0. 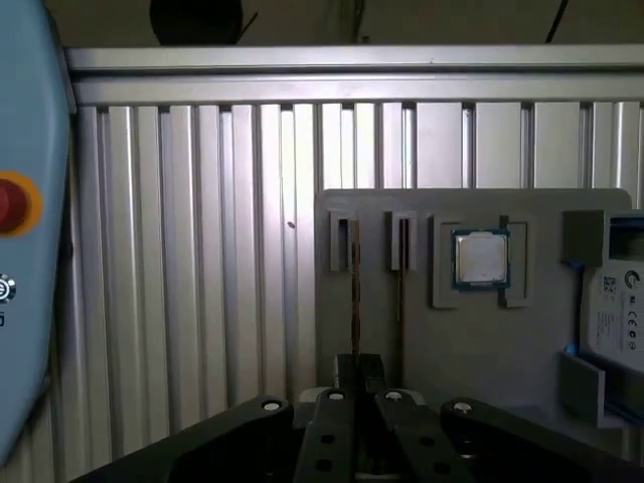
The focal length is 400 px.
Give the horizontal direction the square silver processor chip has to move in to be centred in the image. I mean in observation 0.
left
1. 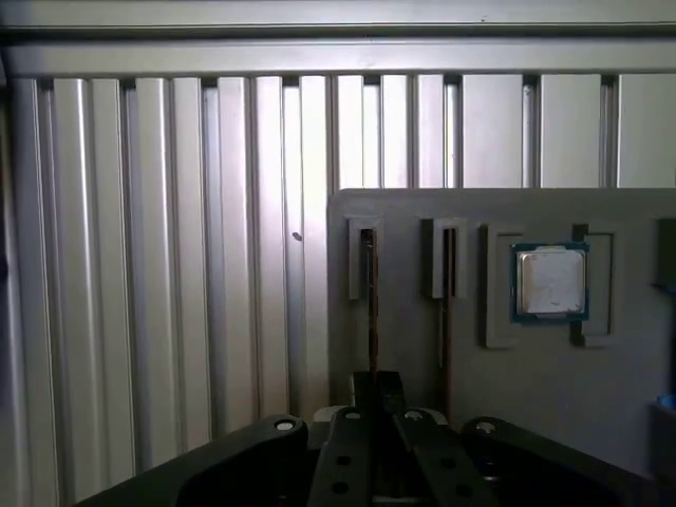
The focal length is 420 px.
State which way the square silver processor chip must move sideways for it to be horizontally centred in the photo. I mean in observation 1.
left
